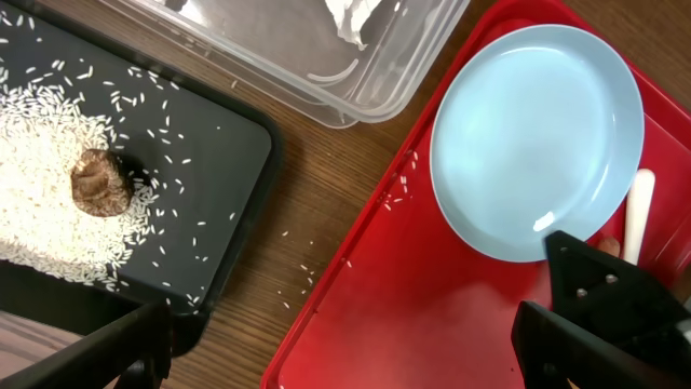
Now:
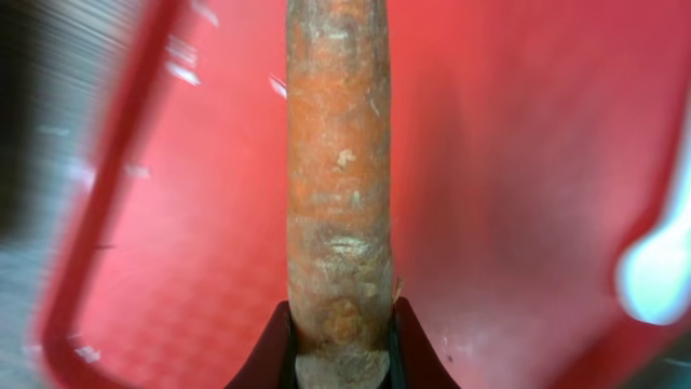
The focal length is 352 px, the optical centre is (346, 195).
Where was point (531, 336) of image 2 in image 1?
hidden
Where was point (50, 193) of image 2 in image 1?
[264, 271]
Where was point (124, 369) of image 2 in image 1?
out of view
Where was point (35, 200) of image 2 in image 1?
[252, 275]
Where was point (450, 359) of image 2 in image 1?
[497, 374]
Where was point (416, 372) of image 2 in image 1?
on the gripper
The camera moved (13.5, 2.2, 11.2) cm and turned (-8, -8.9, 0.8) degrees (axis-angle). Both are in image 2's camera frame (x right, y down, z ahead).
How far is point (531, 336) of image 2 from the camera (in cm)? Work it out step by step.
In image 1: hidden, so can't triangulate
Estimated depth ≈ 21.3 cm
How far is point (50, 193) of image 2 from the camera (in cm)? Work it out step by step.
In image 1: (264, 271)
Lens distortion: small
Corrected for the turn = (264, 271) rotated by (8, 8.9, -0.8) degrees = (322, 220)
Parallax in x = 322 - 50 = 272 px
Pixels from centre = 322 - 346 = -24 px
Depth = (focal length · move right - pixels from centre · move ahead) / parallax = (352 · 13.5 - (-24) · 11.2) / 272 = (4752 - (-268.8)) / 272 = 5020.8 / 272 = 18.5 cm
